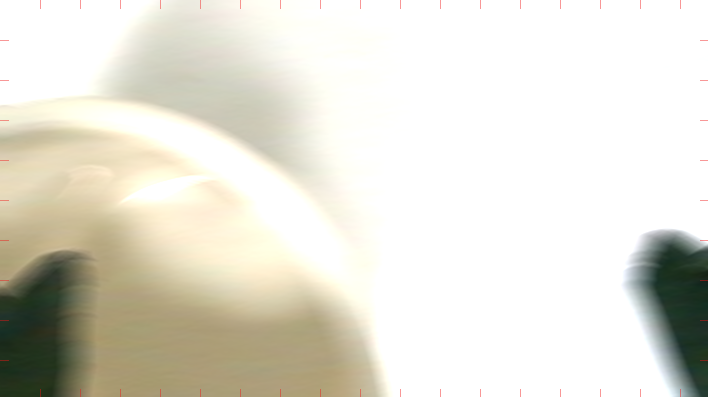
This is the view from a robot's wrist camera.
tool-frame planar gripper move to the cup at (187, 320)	31 millimeters to the left and 70 millimeters down.
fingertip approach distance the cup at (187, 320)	51 millimeters.
